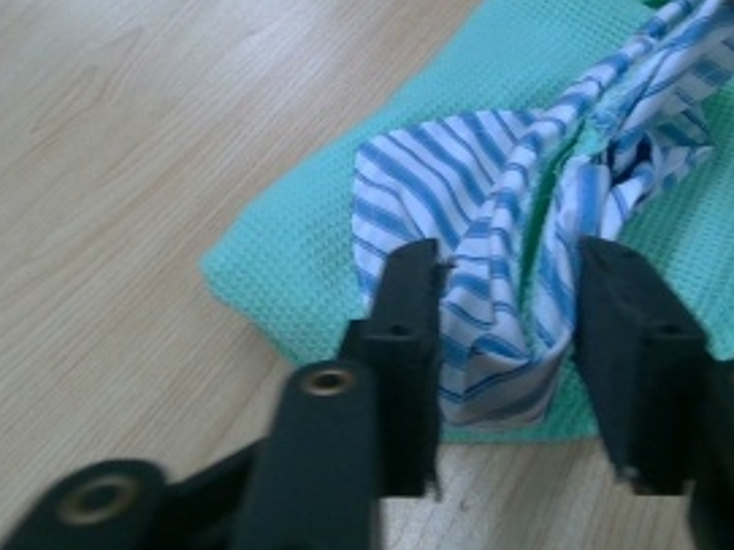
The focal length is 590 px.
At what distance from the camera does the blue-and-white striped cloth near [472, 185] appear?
14.8 centimeters or so.
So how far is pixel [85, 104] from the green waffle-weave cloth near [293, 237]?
roughly 14.6 centimeters
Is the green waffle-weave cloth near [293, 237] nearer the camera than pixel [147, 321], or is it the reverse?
The green waffle-weave cloth near [293, 237], by the look of it.
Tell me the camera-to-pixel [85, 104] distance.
Depth: 24.6 centimeters.
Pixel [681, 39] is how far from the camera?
It's about 12.2 centimeters away.
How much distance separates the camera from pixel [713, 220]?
Its depth is about 15.3 centimeters.
